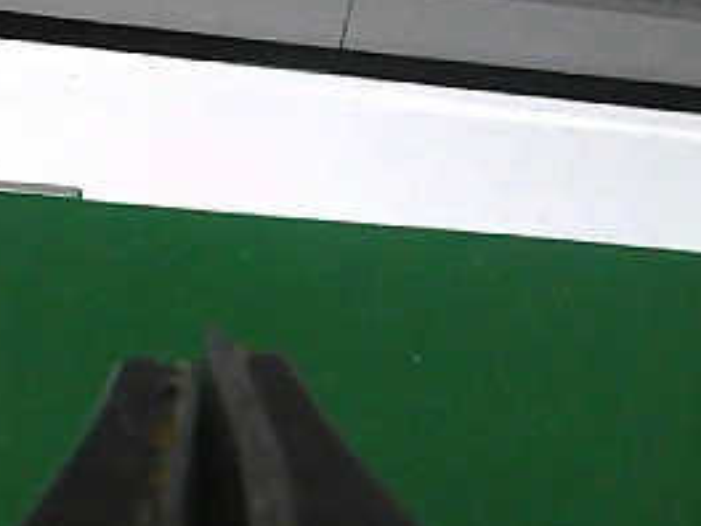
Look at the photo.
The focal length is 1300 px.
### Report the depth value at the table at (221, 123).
0.552 m

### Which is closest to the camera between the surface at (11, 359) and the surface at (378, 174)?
The surface at (11, 359)

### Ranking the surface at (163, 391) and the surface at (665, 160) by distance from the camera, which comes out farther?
The surface at (665, 160)

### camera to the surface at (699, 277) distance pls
0.419 m

